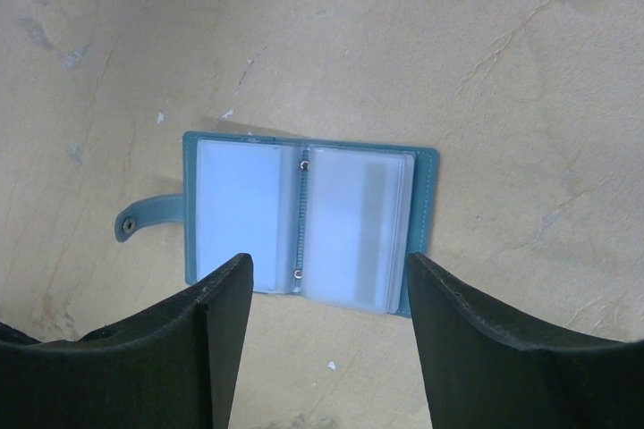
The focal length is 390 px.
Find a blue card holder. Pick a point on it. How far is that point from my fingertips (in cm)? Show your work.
Where the fingertips would meet: pixel (328, 260), depth ≈ 15.0 cm
Blue card holder: pixel (316, 205), depth ≈ 23.8 cm
Ahead = object depth - fingertip depth = 23.8 - 15.0 = 8.8 cm
Right of the fingertips ≈ -0.9 cm
Down from the fingertips ≈ -2.5 cm
Straight-line distance = √(ahead² + right² + down²) = √(8.8² + (-0.9)² + (-2.5)²) = 9.2 cm
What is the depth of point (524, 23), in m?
0.20
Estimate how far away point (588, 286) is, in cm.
21.4
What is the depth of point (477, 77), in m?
0.21
